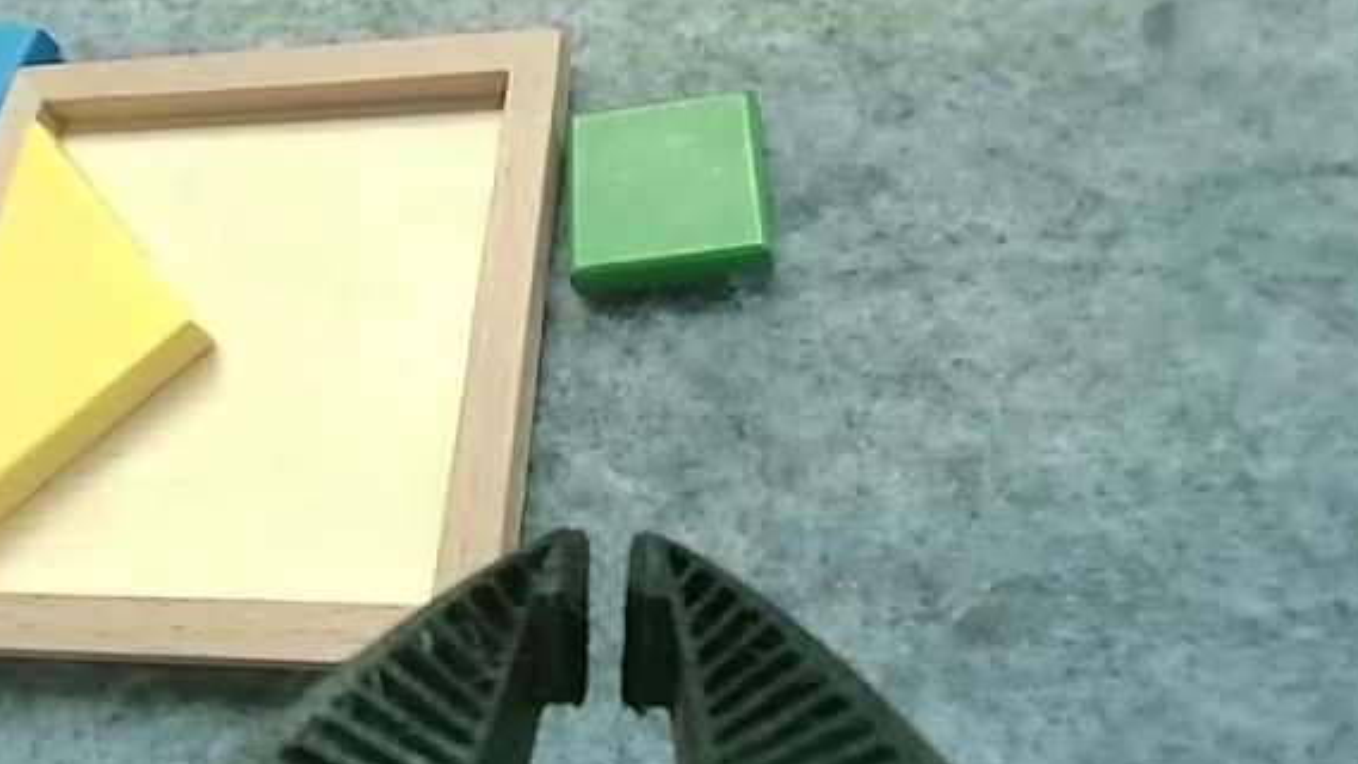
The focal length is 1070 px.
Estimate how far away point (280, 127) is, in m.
0.218
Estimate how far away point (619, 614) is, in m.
0.166
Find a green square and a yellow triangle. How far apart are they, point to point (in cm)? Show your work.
Green square: at (667, 177), depth ≈ 18.8 cm
Yellow triangle: at (72, 328), depth ≈ 19.5 cm
Gap in the image plane ≈ 11.0 cm
Depth gap = 19.5 - 18.8 = 0.7 cm
Total distance = sqrt(gap in the image plane^2 + depth gap^2) = sqrt(11.0^2 + 0.7^2) = 11.0 cm
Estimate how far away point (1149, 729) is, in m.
0.148
